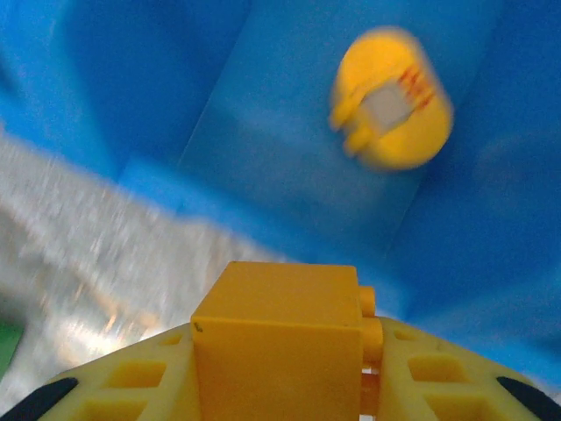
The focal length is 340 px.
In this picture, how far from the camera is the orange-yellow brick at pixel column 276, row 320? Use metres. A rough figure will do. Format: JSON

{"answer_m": 0.07}

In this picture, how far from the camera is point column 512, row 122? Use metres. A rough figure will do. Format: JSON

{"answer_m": 0.14}

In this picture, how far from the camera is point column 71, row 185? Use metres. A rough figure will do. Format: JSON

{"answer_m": 0.19}

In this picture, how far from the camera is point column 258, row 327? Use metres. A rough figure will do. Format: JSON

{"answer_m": 0.07}

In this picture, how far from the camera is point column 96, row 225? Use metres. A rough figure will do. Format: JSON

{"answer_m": 0.19}

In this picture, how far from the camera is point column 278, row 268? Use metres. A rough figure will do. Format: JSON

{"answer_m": 0.10}

